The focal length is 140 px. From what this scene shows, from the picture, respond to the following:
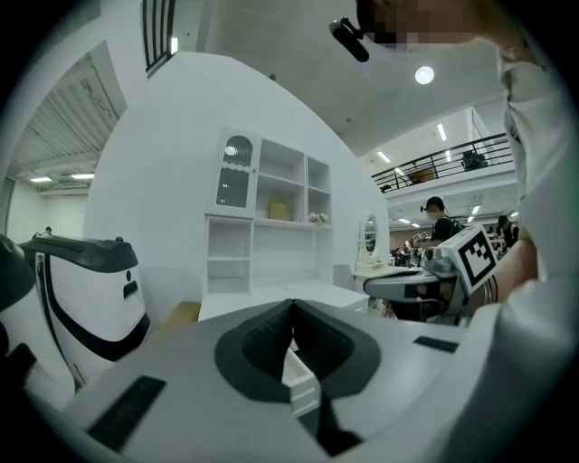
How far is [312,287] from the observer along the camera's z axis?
1.052 metres

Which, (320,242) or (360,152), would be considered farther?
(360,152)

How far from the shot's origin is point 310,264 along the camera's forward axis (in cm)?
130.0

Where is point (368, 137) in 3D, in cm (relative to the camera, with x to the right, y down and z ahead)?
(281.7, -342.5, 390.5)

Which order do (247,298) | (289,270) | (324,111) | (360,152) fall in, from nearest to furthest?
1. (247,298)
2. (289,270)
3. (324,111)
4. (360,152)

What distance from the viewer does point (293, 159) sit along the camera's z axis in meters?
1.138

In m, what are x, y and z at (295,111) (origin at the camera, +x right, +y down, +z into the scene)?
(0.067, -1.506, 1.373)

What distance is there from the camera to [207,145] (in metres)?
0.899

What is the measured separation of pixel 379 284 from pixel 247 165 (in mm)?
920

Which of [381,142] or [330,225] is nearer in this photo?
[330,225]

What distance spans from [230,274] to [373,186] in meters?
2.441

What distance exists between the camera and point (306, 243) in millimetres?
1298

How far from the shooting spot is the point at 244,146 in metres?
0.814

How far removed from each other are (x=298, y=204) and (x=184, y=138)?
1.098 m

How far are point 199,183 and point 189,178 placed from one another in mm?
86

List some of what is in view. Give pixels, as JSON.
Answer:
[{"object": "drawer", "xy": [299, 384]}]

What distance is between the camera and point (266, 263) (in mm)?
1094

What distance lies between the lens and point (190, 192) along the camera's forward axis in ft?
2.760
